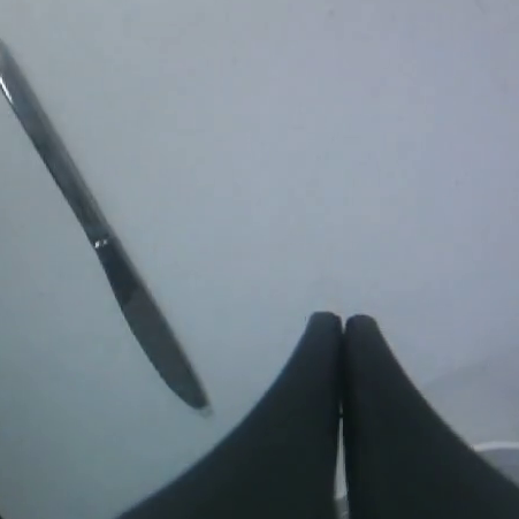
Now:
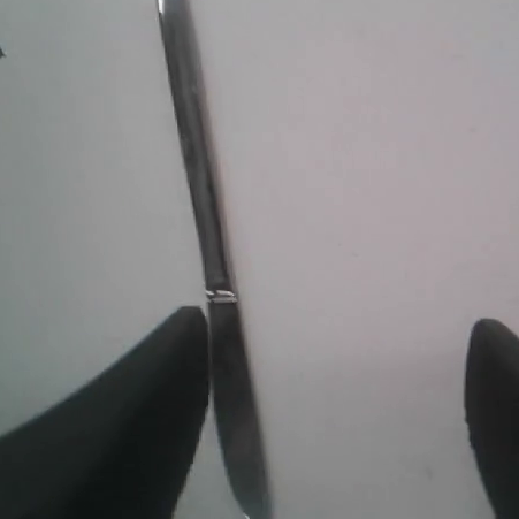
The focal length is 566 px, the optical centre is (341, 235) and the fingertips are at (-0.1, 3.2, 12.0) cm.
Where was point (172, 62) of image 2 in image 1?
[10, 92]
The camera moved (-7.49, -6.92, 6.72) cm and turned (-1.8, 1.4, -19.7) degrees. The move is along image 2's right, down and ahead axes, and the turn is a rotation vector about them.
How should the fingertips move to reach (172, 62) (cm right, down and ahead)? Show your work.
In image 1: (10, 92)
Lens distortion: small
With the camera's turn undone = (10, 92) rotated by (1.8, -1.4, 19.7) degrees = (60, -37)
Parallax in x = 60 - 172 = -112 px
Pixels from centre = 60 - 341 = -281 px
Depth = (focal length · move right - pixels from centre · move ahead) / parallax = (566 · (-7.49) - (-281) · 6.72) / (-112) = (-4239.34 - (-1888.32)) / (-112) = -2351.02 / (-112) = 21.0 cm
Right of the camera = (x - centre x) · depth / focal length = (172 - 341) · 21.0 / 566 = -6.3 cm
Down from the camera = (y - centre y) · depth / focal length = (62 - 235) · 21.0 / 566 = -6.4 cm
Offset = (right, down, depth) - fingertips = (-6.3, -6.4, 21.0) - (-0.1, 3.2, 12.0) = (-6.2, -9.6, 9.0) cm
Between the fingers? no
